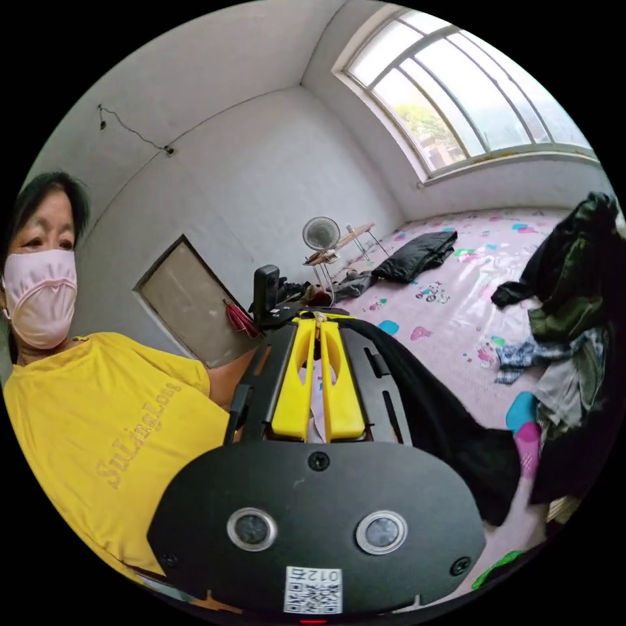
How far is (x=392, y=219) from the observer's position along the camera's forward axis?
6.909ft

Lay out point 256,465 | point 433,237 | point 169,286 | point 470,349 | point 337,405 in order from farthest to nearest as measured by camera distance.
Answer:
point 169,286 > point 433,237 > point 470,349 > point 337,405 > point 256,465

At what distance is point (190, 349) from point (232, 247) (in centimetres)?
127.0

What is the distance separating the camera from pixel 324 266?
6.652 ft

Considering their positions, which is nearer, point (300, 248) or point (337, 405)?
point (337, 405)

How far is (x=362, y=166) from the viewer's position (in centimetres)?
179.8

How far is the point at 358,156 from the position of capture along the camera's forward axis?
174.6 cm

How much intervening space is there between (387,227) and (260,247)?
1627 mm

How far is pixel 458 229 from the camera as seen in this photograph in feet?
3.845

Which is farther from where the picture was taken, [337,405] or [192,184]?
[192,184]

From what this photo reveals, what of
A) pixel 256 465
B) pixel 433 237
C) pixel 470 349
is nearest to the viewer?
pixel 256 465

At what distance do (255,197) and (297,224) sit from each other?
0.536 meters

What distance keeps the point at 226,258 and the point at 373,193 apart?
1.947 m

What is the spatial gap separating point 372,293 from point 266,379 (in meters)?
1.284

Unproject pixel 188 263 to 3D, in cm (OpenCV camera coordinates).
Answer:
(-134.1, -59.6, 161.6)

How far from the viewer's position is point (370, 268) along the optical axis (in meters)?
1.594

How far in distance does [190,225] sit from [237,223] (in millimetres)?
507

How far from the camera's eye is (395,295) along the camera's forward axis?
1.066m

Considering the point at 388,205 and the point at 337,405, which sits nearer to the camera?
the point at 337,405

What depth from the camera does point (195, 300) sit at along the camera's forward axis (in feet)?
5.737

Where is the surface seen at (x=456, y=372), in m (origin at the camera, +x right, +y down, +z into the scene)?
(0.476, 0.178, 0.491)

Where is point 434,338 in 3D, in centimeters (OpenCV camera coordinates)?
(49.2, 7.6, 65.8)

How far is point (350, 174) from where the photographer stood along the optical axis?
1.797 metres
